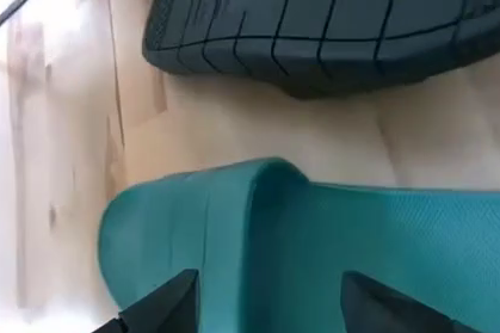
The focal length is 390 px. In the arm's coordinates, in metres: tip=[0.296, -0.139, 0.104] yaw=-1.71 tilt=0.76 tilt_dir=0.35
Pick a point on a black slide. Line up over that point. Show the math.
Black slide: pixel (321, 47)
Where the gripper would land: (339, 309)
Error right in the image ~ 0.012 m, ignoring height (the point only appears left of the landing spot because of the viewpoint)
Error up in the image ~ 0.114 m
Image right, in the arm's axes = (cos(yaw), sin(yaw)) = (cos(-1.71), sin(-1.71)) = (-0.139, -0.990)
Image up, in the arm's axes = (-sin(yaw), cos(yaw)) = (0.990, -0.139)
Move = error right * image right + error up * image up = 0.012 * (-0.139, -0.990) + 0.114 * (0.990, -0.139) = (0.111, -0.028) m
Target = tip + move = (0.296, -0.139) + (0.111, -0.028) = (0.407, -0.167) m
Length of the move = sqrt(0.111**2 + (-0.028)**2) = 0.114 m
Lined up to begin with (within 0.02 m)? 0.114 >= 0.02, so no
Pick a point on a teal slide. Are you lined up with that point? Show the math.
Teal slide: pixel (499, 257)
Where the gripper would land: (339, 309)
Error right in the image ~ 0.073 m
Error up in the image ~ 0.019 m
Image right, in the arm's axes = (cos(yaw), sin(yaw)) = (cos(-1.71), sin(-1.71)) = (-0.139, -0.990)
Image up, in the arm's axes = (-sin(yaw), cos(yaw)) = (0.990, -0.139)
Move = error right * image right + error up * image up = 0.073 * (-0.139, -0.990) + 0.019 * (0.990, -0.139) = (0.009, -0.075) m
Target = tip + move = (0.296, -0.139) + (0.009, -0.075) = (0.305, -0.214) m
Length of the move = sqrt(0.009**2 + (-0.075)**2) = 0.076 m
Lined up (within 0.02 m)? 0.076 >= 0.02, so no
